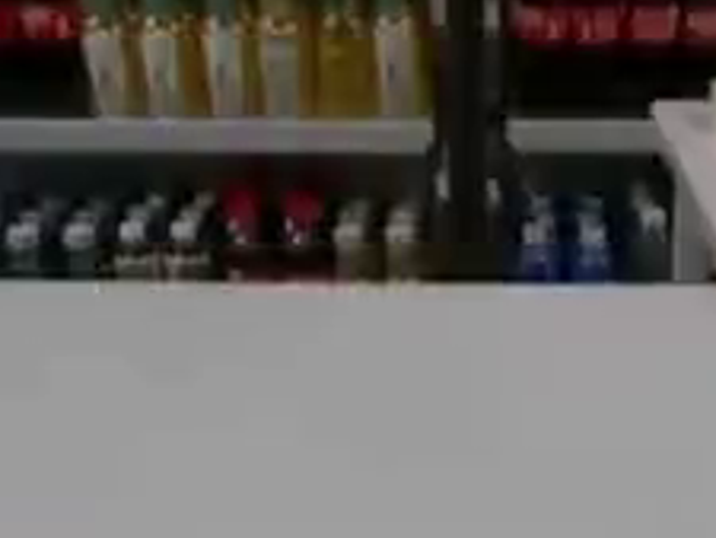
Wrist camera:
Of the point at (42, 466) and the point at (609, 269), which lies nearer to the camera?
The point at (42, 466) sits closer.
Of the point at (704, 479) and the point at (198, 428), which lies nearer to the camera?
The point at (704, 479) sits closer.
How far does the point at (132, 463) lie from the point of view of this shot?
The camera is 48.6 centimeters from the point at (132, 463).
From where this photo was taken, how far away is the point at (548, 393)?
52.6 centimeters.
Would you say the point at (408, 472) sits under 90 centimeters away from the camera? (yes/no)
yes
